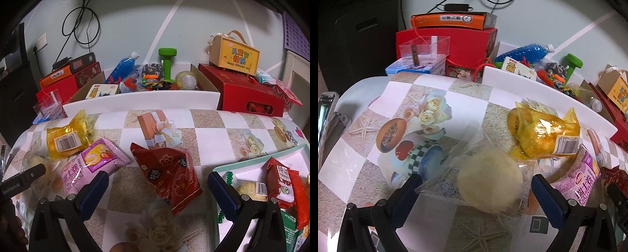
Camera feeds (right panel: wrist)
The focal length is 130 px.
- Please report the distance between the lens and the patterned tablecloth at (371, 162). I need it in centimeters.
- Approx. 11.6 cm
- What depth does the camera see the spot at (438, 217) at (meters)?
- Approx. 0.095 m
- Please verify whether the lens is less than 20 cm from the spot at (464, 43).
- Nope
